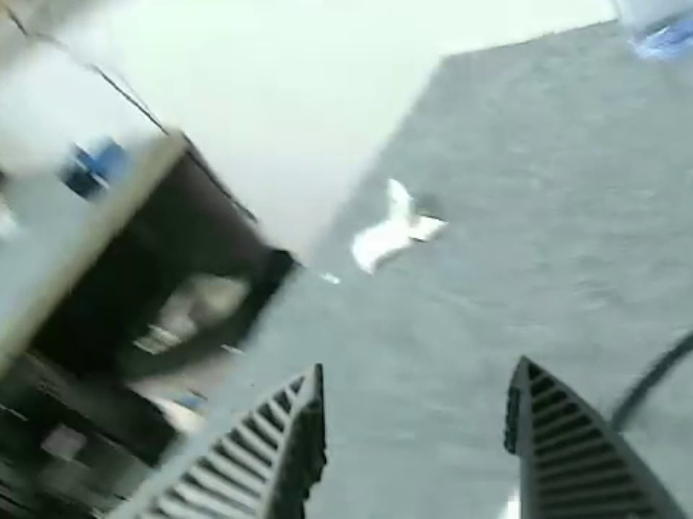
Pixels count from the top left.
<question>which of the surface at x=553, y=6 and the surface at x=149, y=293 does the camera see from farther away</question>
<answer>the surface at x=149, y=293</answer>
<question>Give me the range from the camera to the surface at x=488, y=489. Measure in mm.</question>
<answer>roughly 287 mm</answer>
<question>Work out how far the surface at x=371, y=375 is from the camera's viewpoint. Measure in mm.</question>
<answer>roughly 383 mm</answer>
